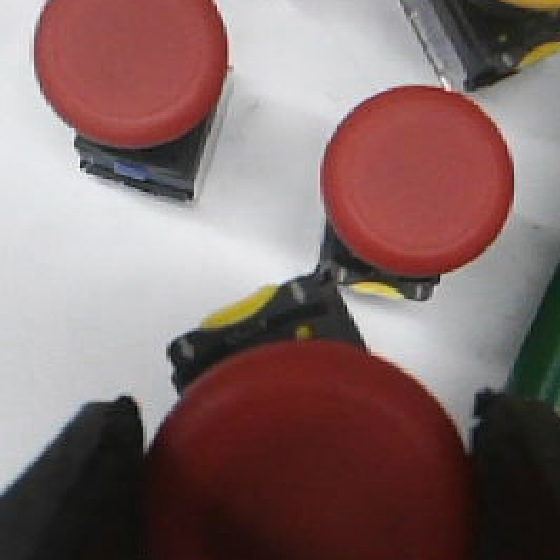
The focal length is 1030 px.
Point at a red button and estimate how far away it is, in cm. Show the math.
Position in the image: (310, 474)
Edges: (146, 511), (472, 511)
Size in the image = 472 - 146 = 326 px
Physical size ≈ 3.6 cm
Depth = focal length * physical size / size in the image = 1030 * 3.6 / 326 = 11.4 cm
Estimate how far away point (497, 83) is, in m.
0.284
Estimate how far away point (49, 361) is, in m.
0.270
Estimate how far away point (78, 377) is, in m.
0.270
